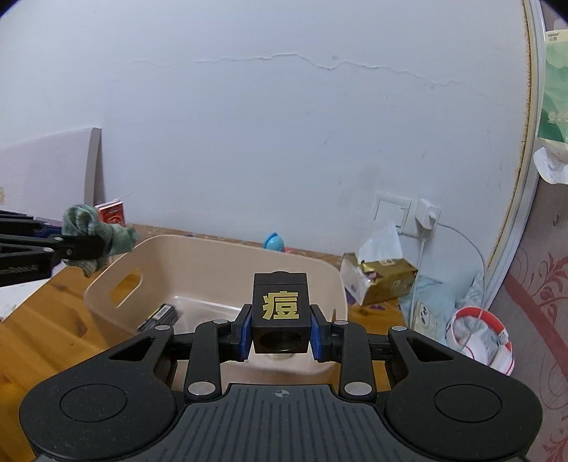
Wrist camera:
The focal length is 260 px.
Camera-to-gold tissue pack at x=385, y=277 range?
In this image, the depth of the gold tissue pack at x=385, y=277 is roughly 46.2 centimeters.

Camera-to-light-blue cloth at x=433, y=295 range?
In this image, the depth of the light-blue cloth at x=433, y=295 is roughly 57.5 centimeters.

Camera-to-gold character at x=280, y=302 range?
In this image, the depth of the gold character at x=280, y=302 is roughly 12.9 centimeters.

Camera-to-point x=314, y=160 range?
In this image, the depth of point x=314, y=160 is roughly 56.3 centimeters.

Camera-to-red white headphones at x=479, y=338 range?
In this image, the depth of the red white headphones at x=479, y=338 is roughly 40.2 centimeters.

Camera-to-charger at x=428, y=215 range?
In this image, the depth of the charger at x=428, y=215 is roughly 51.0 centimeters.

Please tell me the depth of the blue toy at x=274, y=242 as seen from the camera.
The blue toy at x=274, y=242 is at a depth of 54.7 centimeters.

